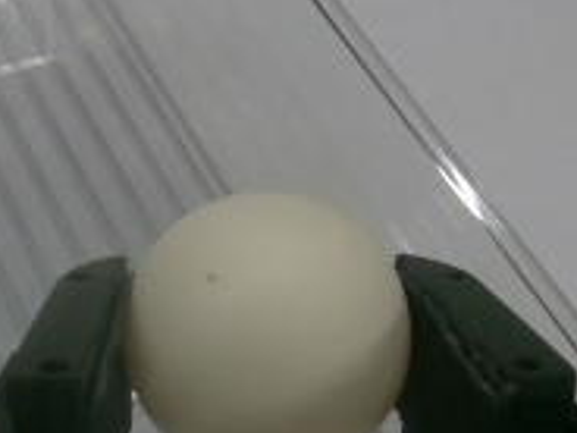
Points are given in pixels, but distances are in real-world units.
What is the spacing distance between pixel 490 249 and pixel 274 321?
0.143 m

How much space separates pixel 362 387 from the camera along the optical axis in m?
0.084

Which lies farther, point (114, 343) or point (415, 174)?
point (415, 174)

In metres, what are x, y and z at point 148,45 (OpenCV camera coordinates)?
(-0.044, -0.053, 0.213)

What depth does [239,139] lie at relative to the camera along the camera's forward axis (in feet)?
0.672

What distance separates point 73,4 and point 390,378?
0.562 feet

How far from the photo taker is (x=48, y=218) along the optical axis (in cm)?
17.4

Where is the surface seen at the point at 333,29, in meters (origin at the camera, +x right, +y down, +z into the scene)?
(0.014, -0.062, 0.238)

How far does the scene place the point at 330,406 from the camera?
8.3 centimetres

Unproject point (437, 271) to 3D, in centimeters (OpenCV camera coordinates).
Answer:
(2.0, 0.8, 9.9)

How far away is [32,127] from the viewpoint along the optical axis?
0.187m

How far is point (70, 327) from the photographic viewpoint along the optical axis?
0.080 metres

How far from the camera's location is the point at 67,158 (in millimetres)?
184

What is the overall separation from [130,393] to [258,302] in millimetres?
24

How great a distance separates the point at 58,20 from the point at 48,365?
16.2 cm

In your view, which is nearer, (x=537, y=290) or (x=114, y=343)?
(x=114, y=343)

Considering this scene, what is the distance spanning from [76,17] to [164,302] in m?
0.152

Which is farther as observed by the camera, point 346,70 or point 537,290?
point 346,70

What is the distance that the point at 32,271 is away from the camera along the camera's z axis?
166 millimetres

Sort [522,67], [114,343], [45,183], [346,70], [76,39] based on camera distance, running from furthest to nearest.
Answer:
[522,67] > [346,70] > [76,39] > [45,183] > [114,343]

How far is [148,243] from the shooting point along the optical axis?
0.586 feet

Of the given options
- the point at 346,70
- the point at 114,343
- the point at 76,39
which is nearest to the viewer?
the point at 114,343
